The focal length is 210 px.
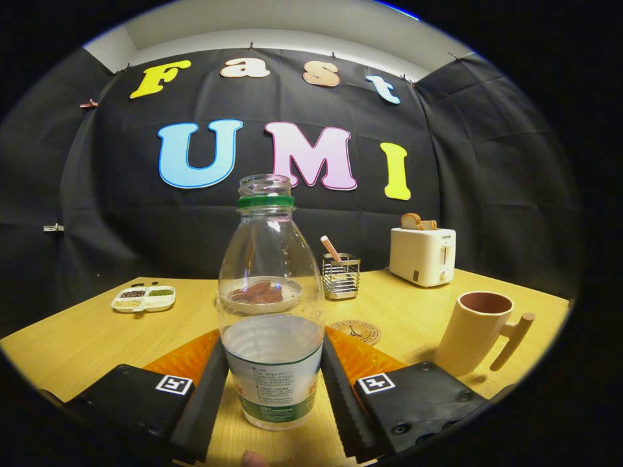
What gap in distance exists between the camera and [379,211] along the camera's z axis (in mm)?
843

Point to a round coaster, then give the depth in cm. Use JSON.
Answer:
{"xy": [355, 331], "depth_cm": 28.5}

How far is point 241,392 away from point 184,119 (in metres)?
0.88

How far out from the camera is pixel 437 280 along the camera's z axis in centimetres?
49.3

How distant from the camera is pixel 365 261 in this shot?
81.8 cm

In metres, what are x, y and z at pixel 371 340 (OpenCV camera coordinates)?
(0.090, 0.169, 0.256)

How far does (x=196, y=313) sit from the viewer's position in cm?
34.1

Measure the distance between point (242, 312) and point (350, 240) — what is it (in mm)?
724

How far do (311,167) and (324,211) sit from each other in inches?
7.35

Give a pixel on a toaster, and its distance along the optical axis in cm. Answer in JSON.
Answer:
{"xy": [424, 254], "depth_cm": 50.3}

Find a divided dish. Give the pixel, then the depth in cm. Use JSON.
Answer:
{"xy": [143, 299], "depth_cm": 32.4}

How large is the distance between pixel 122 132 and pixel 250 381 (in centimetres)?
97.4

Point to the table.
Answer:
(71, 343)

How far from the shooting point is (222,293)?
98 millimetres

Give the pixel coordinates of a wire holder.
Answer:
[341,275]

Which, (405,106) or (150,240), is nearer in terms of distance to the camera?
(150,240)

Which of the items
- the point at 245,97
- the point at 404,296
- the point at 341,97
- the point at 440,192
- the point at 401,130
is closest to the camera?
the point at 404,296

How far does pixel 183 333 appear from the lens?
257 millimetres

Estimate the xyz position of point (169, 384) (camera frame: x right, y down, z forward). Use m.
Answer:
(-0.056, 0.073, 0.050)

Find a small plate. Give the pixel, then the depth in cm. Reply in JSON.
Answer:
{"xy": [264, 297], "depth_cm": 9.3}

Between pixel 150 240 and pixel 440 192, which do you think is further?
pixel 440 192

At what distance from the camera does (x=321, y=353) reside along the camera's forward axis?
0.369 feet

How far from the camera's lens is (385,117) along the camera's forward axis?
2.902ft
